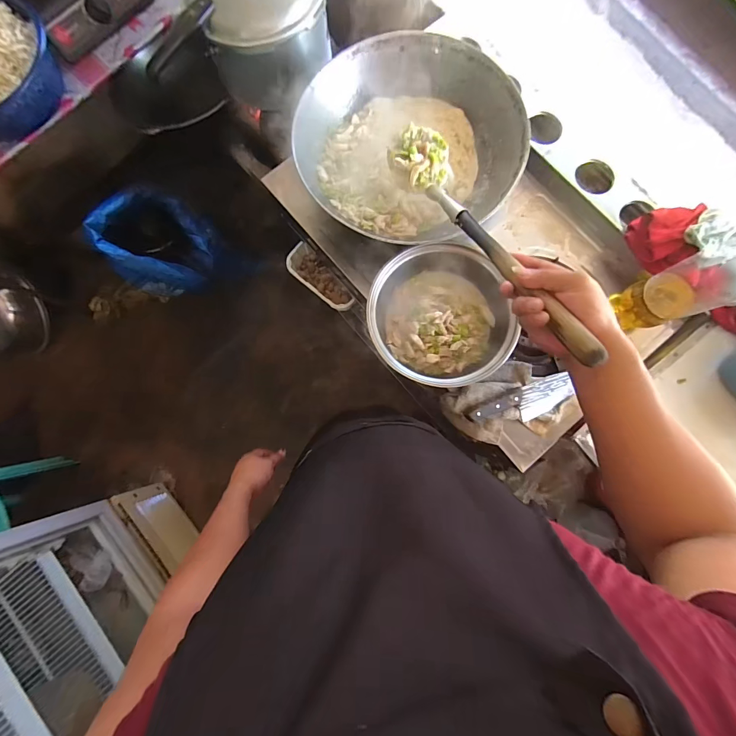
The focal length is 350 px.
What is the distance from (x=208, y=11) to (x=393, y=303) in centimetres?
67.9

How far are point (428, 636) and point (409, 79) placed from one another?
0.931 m

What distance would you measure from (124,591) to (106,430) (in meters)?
0.734

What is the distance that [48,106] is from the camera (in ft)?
2.884

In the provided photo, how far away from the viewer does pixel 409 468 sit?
1.165 feet

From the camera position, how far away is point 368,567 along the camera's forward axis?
24.6 centimetres

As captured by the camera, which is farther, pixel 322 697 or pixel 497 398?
pixel 497 398

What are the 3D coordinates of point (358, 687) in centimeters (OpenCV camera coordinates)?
(-0.5, 16.1, 17.8)

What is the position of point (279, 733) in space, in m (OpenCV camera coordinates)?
(-0.042, 0.174, 0.168)

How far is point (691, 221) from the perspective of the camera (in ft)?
2.098

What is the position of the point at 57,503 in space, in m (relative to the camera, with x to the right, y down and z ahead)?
(-1.277, 0.556, 1.453)

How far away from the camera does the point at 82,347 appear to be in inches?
62.80

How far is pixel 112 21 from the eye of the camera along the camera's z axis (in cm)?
91.3

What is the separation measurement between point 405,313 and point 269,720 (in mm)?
625

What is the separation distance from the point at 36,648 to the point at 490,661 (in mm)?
1320

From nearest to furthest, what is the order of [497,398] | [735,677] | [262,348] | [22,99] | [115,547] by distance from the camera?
[735,677]
[497,398]
[22,99]
[115,547]
[262,348]

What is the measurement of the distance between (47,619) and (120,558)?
0.641 feet

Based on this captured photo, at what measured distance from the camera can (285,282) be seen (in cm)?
164.5

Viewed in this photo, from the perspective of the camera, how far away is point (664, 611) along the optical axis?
0.196m

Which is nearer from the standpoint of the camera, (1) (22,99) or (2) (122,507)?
(1) (22,99)

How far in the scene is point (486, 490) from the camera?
30.6cm

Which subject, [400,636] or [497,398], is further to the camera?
[497,398]

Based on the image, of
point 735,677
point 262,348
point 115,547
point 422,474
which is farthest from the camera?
point 262,348
